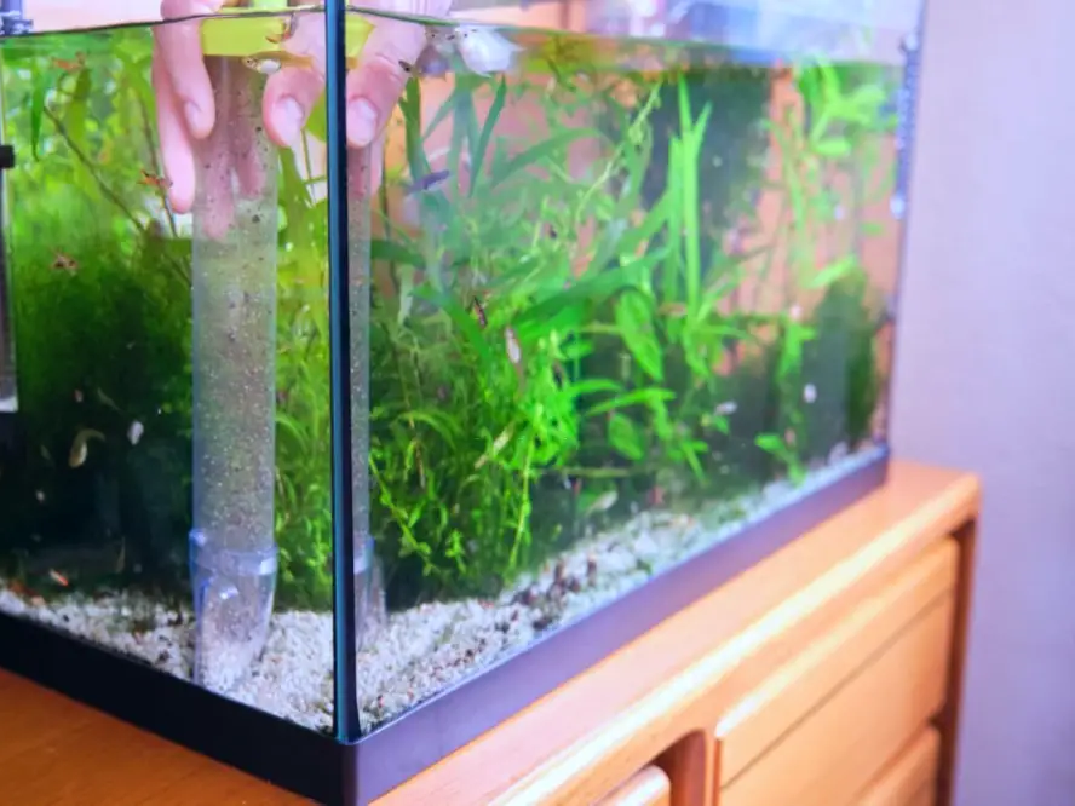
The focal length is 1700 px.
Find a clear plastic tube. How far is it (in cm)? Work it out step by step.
Position in the image: (234, 383)
Edge pixels: (229, 688), (239, 63)
Apparent span = √((239 - 229)² + (688 - 63)²) = 625 px
Actual span ≈ 24.8 cm
Distance = focal length · actual span / apparent span = 1700 · 24.8 / 625 = 67.5 cm
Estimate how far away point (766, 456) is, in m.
0.959
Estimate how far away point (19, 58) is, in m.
0.721
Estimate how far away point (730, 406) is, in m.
0.921
